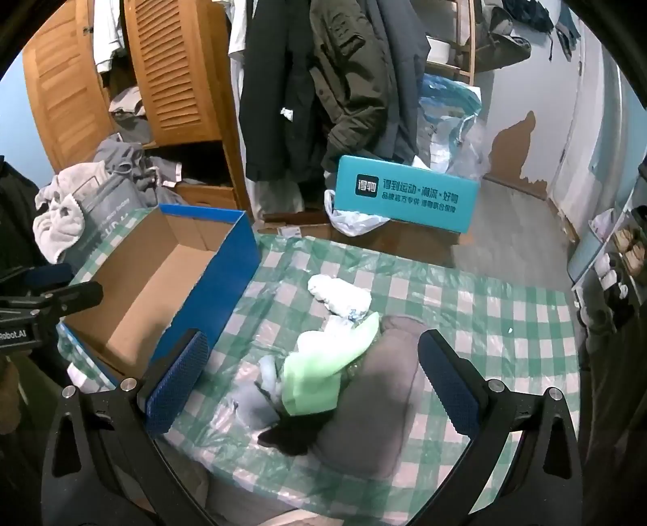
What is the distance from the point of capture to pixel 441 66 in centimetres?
48.2

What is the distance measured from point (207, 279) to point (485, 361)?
425mm

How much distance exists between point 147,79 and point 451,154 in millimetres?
1078

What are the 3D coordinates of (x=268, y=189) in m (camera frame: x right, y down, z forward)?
(-0.161, -0.263, 0.871)

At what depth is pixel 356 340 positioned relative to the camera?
10.90 inches

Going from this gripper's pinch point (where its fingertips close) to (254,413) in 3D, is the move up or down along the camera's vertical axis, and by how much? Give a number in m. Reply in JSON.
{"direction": "down", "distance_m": 0.132}

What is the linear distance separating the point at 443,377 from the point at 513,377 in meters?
0.36

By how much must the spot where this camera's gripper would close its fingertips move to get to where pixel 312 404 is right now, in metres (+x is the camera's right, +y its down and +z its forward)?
(-0.002, 0.123, 0.117)

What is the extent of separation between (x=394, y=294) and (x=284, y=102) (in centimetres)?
56.0

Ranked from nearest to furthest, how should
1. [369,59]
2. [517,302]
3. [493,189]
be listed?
[517,302]
[369,59]
[493,189]

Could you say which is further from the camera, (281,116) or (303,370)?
(281,116)

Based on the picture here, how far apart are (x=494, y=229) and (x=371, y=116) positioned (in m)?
0.97

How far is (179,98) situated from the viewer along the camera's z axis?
65.9 centimetres

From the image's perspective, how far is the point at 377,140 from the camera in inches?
21.46

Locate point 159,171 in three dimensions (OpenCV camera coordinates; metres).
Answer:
(-0.718, -0.424, 0.956)

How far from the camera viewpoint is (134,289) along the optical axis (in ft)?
1.32

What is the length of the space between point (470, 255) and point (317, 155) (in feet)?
2.50

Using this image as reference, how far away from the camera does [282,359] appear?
0.32m

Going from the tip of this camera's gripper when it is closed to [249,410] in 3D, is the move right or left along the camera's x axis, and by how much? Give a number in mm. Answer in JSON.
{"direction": "left", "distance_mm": 72}

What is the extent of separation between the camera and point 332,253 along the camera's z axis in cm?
43.6

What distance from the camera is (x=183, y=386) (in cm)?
7.4

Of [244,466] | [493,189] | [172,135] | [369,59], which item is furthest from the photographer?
[493,189]

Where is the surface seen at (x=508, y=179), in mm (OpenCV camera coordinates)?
(1368, -575, 1276)

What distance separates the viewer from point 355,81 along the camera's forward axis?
17.91 inches

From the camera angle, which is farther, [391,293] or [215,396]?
[391,293]

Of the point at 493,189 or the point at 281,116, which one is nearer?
the point at 281,116

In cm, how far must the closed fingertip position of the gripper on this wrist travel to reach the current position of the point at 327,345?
18.1
